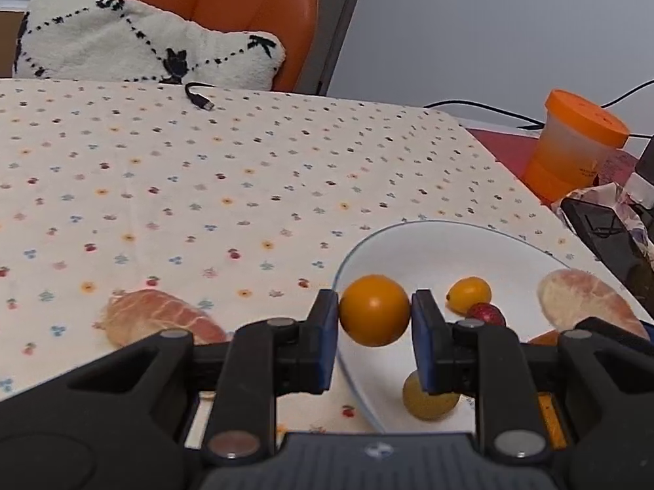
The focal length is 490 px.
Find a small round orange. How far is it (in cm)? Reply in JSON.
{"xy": [373, 305], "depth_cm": 15.0}
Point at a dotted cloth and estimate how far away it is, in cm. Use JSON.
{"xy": [12, 205], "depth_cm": 24.4}
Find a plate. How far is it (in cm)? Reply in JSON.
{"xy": [423, 255], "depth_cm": 30.5}
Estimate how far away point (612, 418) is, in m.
0.061
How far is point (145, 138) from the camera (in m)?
0.358
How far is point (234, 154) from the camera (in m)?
0.384
